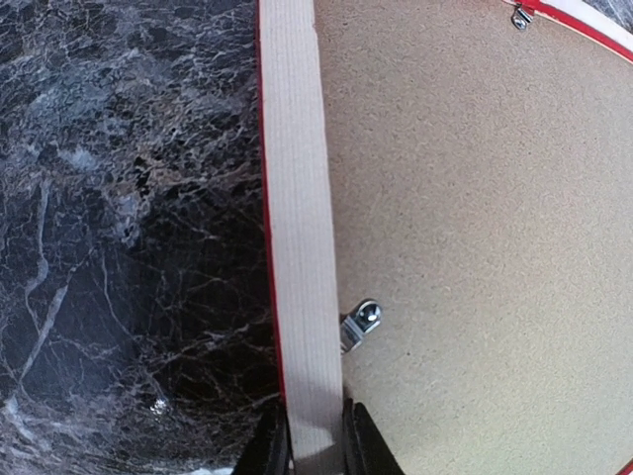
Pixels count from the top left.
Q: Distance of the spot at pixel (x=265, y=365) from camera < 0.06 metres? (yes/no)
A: no
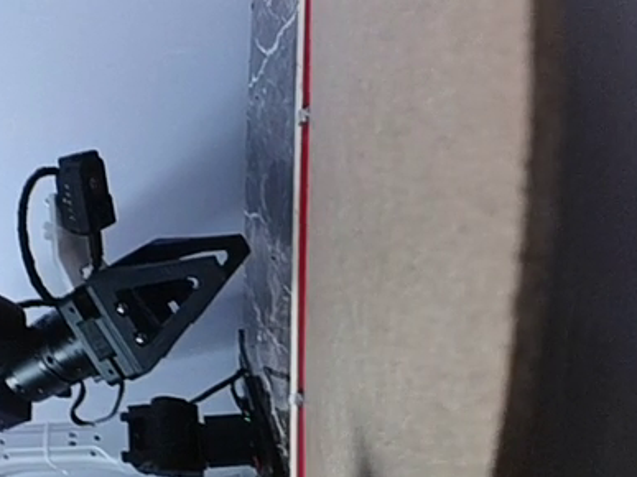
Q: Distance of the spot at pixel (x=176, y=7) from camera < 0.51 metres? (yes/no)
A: no
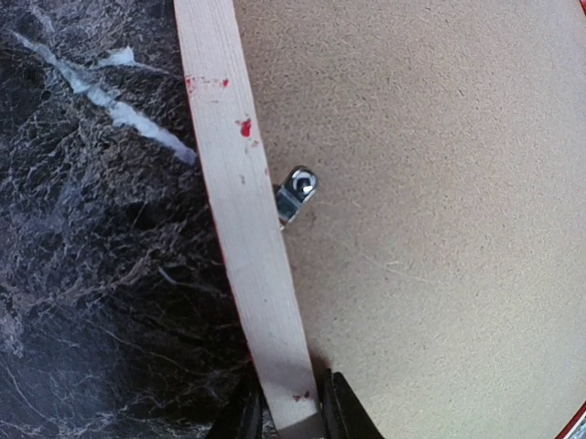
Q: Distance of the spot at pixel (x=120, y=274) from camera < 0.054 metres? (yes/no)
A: no
